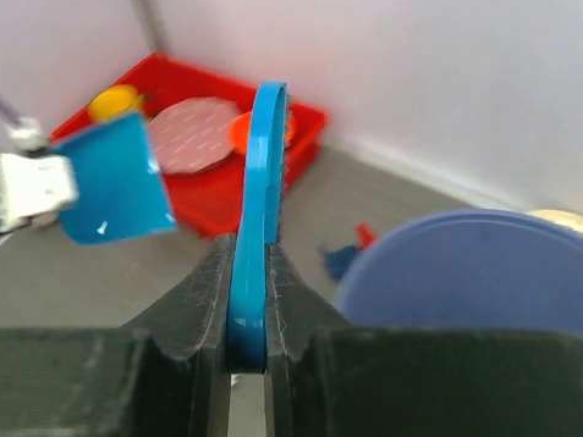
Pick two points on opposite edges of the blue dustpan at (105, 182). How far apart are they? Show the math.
Actual size ≈ 12.1 cm
Edges: (89, 129), (124, 240)
Size in the image = √((124 − 89)² + (240 − 129)²) = 116 px
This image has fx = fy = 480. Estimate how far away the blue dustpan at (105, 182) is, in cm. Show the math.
Depth = focal length × actual size ÷ size in the image = 480 × 12.1 ÷ 116 = 50.1 cm
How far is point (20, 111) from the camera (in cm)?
83.6
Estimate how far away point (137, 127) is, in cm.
49.5
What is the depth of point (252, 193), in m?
0.148
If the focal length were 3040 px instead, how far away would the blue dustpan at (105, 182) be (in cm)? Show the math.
Depth = focal length × actual size ÷ size in the image = 3040 × 12.1 ÷ 116 = 317.1 cm
